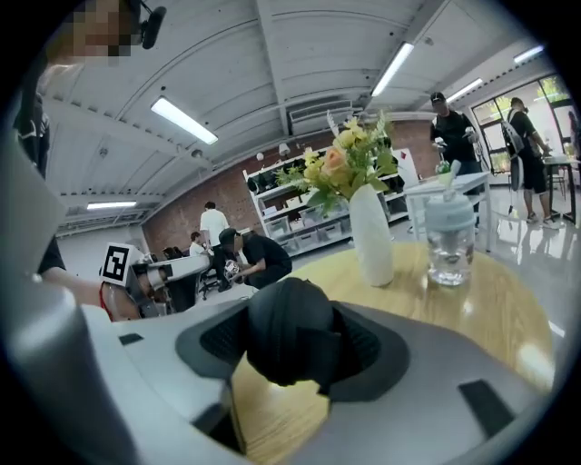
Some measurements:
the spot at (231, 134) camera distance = 243.7 centimetres
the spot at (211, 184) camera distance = 325.9 centimetres
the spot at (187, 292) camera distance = 20.3 centimetres
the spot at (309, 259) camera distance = 267.8 centimetres
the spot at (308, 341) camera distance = 10.0 centimetres
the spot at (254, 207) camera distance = 331.5 centimetres
